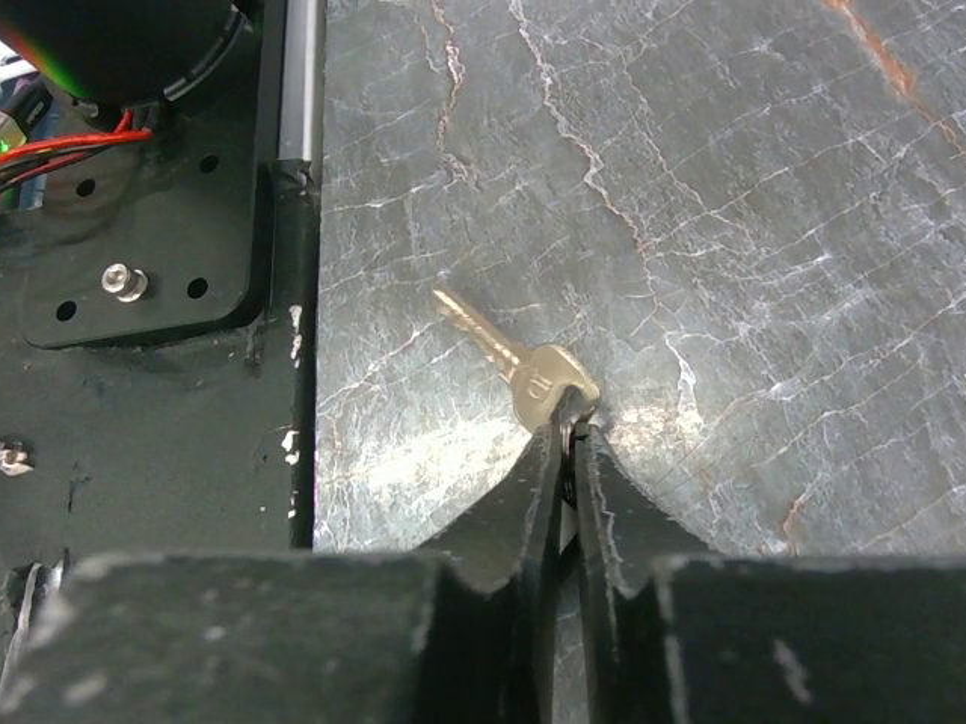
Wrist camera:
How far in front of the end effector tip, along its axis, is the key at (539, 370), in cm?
Still 2.0 centimetres.

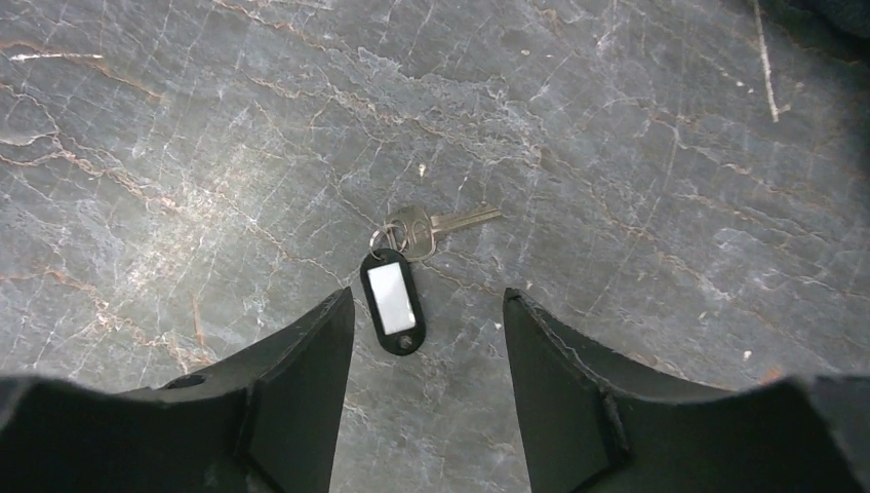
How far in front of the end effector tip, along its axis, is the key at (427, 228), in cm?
Still 5.2 centimetres.

